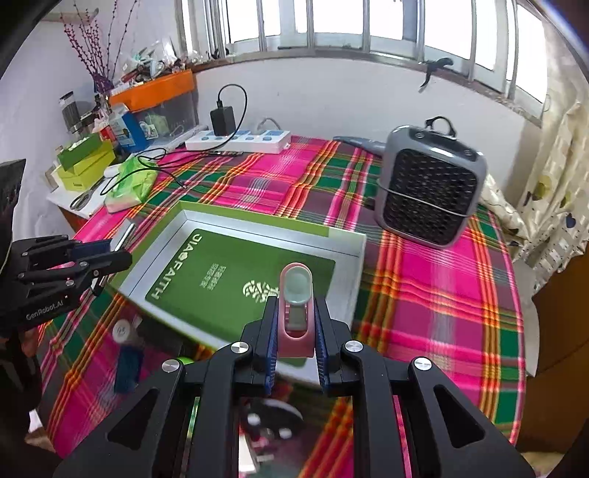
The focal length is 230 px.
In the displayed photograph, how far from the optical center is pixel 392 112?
1.524ft

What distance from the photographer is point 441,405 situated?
47 millimetres

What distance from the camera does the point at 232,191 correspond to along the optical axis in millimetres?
338

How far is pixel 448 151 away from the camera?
163 mm

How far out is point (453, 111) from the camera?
0.385 m

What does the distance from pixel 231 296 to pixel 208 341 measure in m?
0.051

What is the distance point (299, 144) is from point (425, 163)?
0.326 meters

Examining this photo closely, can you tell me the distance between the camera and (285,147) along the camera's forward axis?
1.434 ft

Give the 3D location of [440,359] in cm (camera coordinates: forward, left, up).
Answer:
(15.7, -13.6, -10.4)

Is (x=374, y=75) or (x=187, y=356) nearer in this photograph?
(x=187, y=356)

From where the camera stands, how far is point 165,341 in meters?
0.159

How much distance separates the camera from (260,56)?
458 millimetres

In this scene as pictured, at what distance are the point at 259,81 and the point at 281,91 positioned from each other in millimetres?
73

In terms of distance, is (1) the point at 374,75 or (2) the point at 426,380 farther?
(1) the point at 374,75

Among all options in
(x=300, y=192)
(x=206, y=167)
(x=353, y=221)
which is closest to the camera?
(x=353, y=221)

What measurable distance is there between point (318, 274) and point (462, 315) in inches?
6.52

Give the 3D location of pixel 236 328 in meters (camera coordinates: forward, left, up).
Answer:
(0.192, 0.052, -0.075)

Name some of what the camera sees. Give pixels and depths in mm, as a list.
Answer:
- grey heater (431, 191): 194 mm
